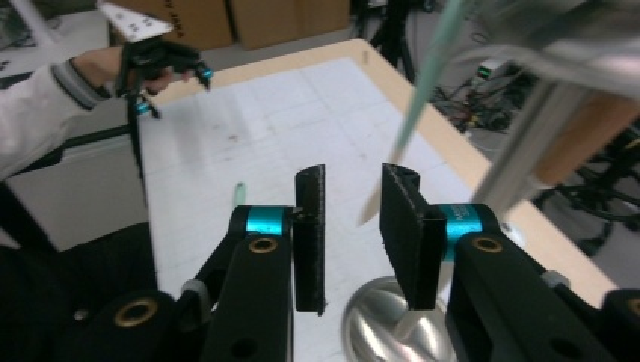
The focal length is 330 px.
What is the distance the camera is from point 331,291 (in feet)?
1.46

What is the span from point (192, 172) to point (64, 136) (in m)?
0.24

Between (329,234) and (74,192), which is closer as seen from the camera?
(329,234)

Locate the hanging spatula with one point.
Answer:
(418, 97)

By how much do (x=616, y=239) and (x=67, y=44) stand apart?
290.5 cm

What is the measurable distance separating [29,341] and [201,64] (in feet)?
1.51

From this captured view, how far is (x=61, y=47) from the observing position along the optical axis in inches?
76.04

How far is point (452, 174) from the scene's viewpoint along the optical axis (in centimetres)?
57.3

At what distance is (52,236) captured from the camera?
1.23 meters

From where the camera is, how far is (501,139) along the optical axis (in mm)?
1532

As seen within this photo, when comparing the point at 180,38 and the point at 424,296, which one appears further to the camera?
the point at 180,38

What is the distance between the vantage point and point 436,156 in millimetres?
600

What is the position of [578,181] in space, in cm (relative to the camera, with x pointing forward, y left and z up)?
(133.7, -106.4, -0.7)

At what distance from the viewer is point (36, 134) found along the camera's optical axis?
54.1 centimetres

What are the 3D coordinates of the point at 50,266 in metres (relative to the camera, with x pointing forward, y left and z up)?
(0.551, 0.456, -0.146)

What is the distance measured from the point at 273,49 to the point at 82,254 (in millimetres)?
1702

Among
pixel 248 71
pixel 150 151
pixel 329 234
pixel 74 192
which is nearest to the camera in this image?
pixel 329 234

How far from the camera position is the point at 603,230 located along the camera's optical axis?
111.9 cm
